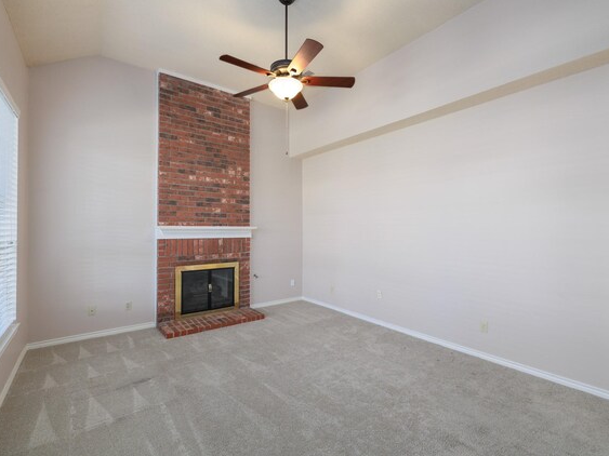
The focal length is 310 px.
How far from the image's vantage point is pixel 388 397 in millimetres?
2470

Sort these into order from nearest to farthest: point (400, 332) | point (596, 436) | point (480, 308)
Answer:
point (596, 436) < point (480, 308) < point (400, 332)

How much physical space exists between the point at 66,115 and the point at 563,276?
534cm

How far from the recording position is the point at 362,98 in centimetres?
415

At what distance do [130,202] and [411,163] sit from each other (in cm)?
361

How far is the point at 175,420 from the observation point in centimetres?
217

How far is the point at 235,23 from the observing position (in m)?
3.17

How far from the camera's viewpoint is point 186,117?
172 inches

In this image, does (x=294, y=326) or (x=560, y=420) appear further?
(x=294, y=326)

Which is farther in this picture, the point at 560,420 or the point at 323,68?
the point at 323,68

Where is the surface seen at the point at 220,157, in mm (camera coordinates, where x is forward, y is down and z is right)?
(4689, -1069, -1269)

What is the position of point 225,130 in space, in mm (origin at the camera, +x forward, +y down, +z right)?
(4740, -1493, -1201)

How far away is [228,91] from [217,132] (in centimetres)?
67

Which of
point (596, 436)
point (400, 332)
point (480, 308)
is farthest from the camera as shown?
point (400, 332)

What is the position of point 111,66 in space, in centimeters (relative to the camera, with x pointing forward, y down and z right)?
(387, -201, -239)

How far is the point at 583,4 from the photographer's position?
7.77 ft

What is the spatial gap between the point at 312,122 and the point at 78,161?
3.23 m

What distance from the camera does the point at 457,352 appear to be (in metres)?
3.32

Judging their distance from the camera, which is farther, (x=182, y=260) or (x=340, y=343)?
(x=182, y=260)

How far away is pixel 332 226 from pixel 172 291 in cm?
258

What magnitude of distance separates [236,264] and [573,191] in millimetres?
4100

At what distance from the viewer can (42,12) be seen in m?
2.66

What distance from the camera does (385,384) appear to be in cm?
267
